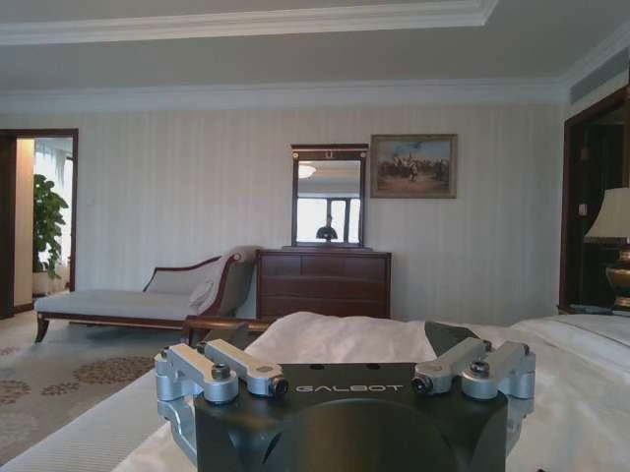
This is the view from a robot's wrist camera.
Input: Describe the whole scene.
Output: A black and silver gripper fills the bottom of the view, in front of a bed with rumpled white bedding. Against the pale striped wall are a chaise longue, a dark wooden dresser with a mirror above it, and a framed painting. A leafy plant shows through a doorway on the left, and a lamp stands by the bed on the right.
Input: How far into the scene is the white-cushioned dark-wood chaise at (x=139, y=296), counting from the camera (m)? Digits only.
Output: 3.53
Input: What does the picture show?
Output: A robot gripper is held over a bed with white bedding in a bedroom furnished with dark wood pieces.
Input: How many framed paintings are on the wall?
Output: Just one.
